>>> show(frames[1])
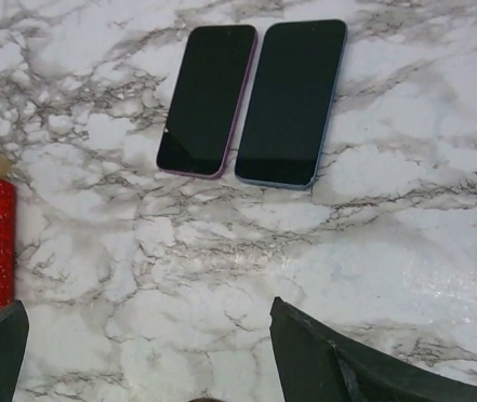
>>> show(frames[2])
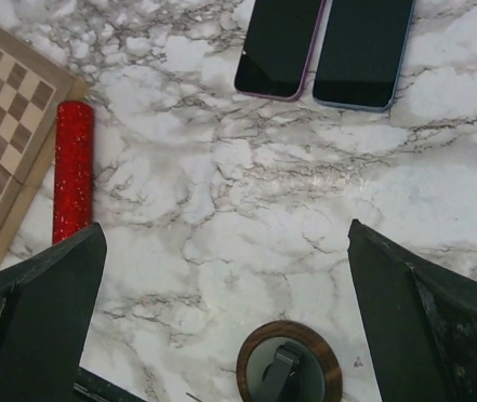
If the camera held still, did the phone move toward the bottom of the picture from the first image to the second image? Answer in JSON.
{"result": "no"}
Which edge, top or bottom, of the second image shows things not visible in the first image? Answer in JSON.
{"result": "bottom"}
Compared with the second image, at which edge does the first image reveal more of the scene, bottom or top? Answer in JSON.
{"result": "top"}
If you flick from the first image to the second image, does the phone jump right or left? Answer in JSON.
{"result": "right"}
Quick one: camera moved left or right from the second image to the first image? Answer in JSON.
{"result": "right"}
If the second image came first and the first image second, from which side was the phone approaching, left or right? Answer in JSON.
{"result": "right"}
